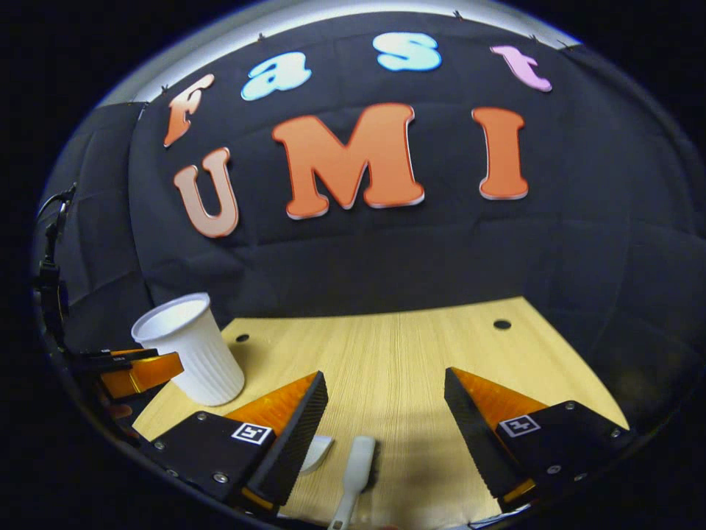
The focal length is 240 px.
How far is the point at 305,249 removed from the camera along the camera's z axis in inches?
20.44

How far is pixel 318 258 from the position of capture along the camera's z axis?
0.526 meters

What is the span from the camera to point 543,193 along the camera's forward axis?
0.374 m

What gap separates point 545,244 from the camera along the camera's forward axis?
42.6 cm

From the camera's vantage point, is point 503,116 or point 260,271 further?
point 260,271

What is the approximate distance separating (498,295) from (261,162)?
66.5 cm

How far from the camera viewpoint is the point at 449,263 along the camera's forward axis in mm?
490

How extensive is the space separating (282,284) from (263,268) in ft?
0.214

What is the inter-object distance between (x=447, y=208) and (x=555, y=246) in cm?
31.6

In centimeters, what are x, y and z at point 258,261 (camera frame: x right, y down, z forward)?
(-23.4, -1.0, 55.1)

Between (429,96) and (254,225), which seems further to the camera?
(254,225)

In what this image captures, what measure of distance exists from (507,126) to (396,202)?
0.316m

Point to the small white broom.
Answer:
(354, 471)

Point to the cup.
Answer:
(192, 350)

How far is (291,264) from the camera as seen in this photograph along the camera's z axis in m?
0.542

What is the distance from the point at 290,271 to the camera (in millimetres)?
552

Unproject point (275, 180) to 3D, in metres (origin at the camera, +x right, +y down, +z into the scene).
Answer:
(-0.169, -0.203, 0.456)

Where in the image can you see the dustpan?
(318,450)

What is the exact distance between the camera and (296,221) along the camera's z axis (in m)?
0.492
